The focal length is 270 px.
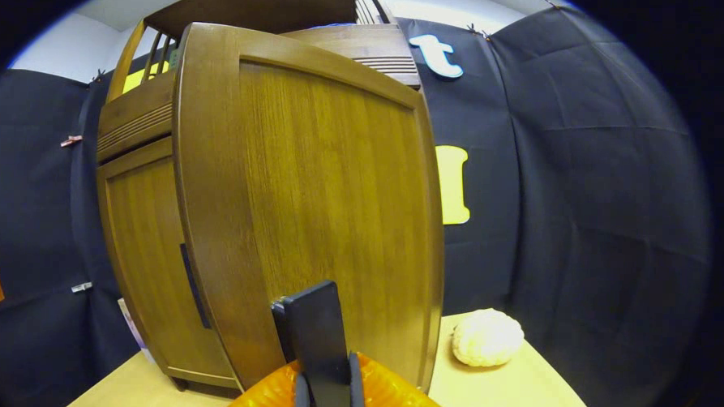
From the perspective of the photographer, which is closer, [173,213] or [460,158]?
[173,213]

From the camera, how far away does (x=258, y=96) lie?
0.432ft

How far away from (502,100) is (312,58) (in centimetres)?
116.6

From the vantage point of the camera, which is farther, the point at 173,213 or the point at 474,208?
the point at 474,208

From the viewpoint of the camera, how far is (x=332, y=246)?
0.561 feet

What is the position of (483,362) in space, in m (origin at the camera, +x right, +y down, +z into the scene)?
(0.303, 0.397, 0.450)

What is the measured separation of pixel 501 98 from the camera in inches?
39.21

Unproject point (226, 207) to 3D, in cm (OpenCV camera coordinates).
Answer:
(-6.0, 0.1, 10.4)

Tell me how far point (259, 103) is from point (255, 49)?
0.043m

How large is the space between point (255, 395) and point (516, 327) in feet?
2.146

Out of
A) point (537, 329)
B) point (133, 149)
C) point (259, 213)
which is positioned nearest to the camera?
point (259, 213)

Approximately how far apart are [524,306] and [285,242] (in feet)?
4.057

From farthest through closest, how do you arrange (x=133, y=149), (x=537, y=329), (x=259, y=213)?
(x=537, y=329) → (x=133, y=149) → (x=259, y=213)

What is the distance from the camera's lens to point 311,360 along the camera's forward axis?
10.5 centimetres

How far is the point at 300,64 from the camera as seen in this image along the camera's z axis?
6.03 inches

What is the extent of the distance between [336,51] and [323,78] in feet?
0.645

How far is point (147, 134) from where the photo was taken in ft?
0.944

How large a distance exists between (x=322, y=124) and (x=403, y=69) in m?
0.226

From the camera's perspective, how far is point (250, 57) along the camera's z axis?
0.122m

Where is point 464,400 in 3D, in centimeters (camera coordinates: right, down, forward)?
(24.3, 44.9, 36.6)

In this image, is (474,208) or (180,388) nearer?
(180,388)

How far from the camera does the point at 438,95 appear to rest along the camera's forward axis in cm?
94.1

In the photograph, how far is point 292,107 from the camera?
153 mm
